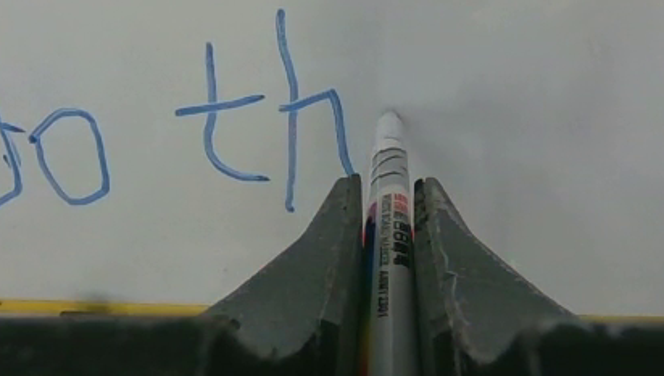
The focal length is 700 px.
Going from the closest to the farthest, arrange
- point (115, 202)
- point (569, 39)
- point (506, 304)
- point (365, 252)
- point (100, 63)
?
point (506, 304), point (365, 252), point (569, 39), point (100, 63), point (115, 202)

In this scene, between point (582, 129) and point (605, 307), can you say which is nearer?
point (582, 129)

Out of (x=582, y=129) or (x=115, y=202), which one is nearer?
(x=582, y=129)

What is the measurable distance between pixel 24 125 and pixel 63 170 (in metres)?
0.02

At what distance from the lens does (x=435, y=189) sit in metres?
0.13

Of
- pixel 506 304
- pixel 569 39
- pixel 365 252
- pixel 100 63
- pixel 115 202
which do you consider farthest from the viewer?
pixel 115 202

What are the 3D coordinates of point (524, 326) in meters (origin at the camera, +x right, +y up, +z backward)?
(0.020, -0.014, -0.073)

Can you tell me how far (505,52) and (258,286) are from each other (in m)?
0.14

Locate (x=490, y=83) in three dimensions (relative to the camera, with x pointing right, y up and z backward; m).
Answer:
(0.049, 0.032, -0.211)

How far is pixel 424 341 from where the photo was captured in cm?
9.4

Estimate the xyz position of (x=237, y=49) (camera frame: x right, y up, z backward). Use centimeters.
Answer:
(-2.8, 4.3, -21.4)

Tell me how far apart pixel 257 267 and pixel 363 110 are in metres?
0.07

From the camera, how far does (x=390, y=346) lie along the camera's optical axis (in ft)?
0.31

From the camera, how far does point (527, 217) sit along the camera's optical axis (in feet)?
0.78

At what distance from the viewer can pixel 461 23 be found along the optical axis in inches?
7.92

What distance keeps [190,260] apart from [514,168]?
0.12 metres

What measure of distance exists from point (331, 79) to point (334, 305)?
0.14m

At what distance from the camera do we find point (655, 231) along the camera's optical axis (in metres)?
0.23

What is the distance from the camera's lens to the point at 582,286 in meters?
0.25

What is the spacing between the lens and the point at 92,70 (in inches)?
8.81

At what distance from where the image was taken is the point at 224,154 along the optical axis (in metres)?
0.24

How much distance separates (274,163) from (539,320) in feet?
0.54

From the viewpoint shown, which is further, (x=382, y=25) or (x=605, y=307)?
(x=605, y=307)
